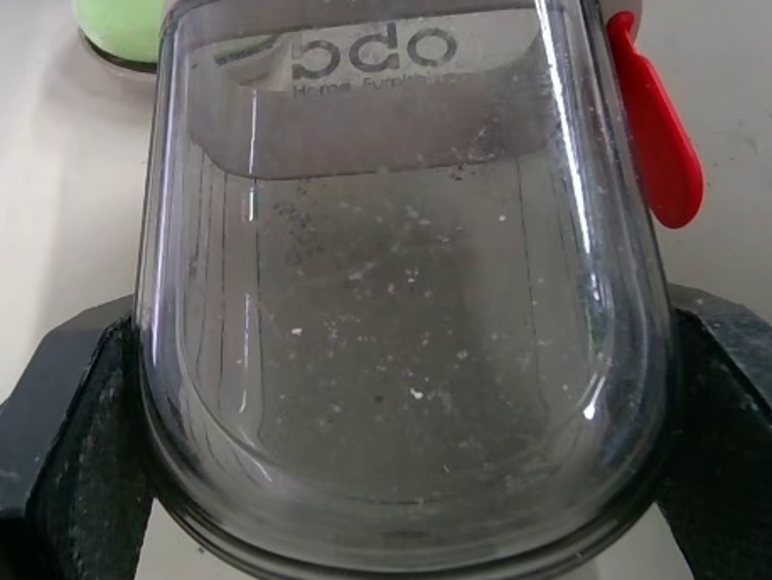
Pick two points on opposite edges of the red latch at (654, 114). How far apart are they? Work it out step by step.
True span: about 3.4 cm
Edges: (626, 12), (685, 225)
Apparent span = sqrt((685 - 626)^2 + (225 - 12)^2) = 221 px
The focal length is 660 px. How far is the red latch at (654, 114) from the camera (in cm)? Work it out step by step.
Distance from the camera = focal length * true span / apparent span = 660 * 3.4 / 221 = 10.2 cm
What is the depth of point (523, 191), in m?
0.083
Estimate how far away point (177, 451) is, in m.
0.074
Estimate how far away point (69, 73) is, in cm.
16.1
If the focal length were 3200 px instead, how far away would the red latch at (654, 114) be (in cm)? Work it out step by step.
Distance from the camera = focal length * true span / apparent span = 3200 * 3.4 / 221 = 49.2 cm
